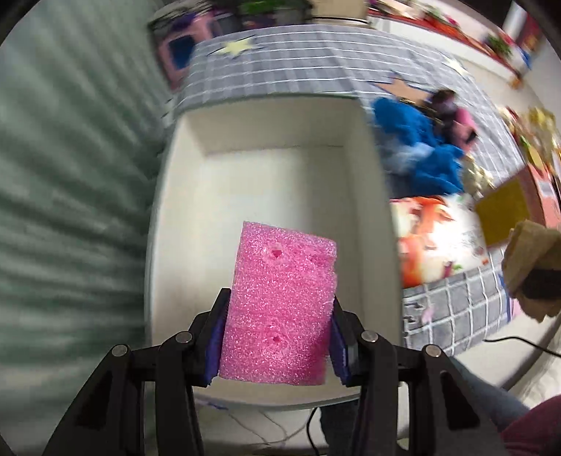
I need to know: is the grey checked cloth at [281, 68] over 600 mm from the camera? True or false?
false
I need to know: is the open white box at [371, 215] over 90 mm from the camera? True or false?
true
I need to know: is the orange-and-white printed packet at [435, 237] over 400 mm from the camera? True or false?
false
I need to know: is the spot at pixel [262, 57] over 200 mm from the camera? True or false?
true
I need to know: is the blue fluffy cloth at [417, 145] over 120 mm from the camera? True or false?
true
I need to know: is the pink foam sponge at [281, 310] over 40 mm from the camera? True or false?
true
